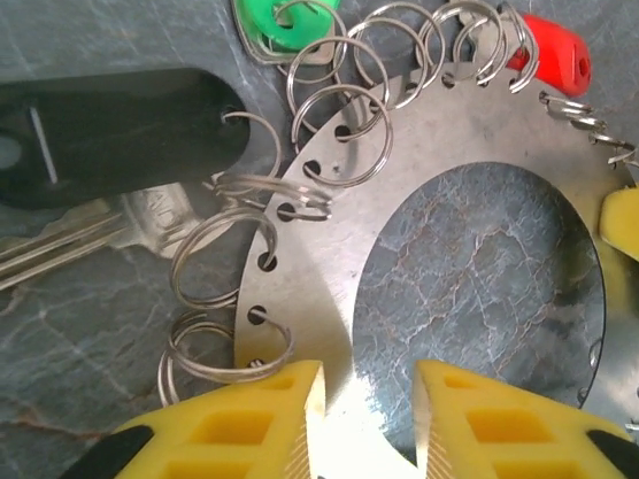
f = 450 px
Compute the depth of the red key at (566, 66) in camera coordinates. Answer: I'd estimate 15.1 cm.
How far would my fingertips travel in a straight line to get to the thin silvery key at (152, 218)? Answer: About 5.4 cm.
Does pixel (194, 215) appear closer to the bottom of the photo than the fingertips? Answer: No.
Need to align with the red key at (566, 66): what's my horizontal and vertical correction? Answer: 6.6 cm to the right and 5.1 cm up, roughly.
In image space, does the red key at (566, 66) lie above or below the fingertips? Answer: In the photo, the red key at (566, 66) is above the fingertips.
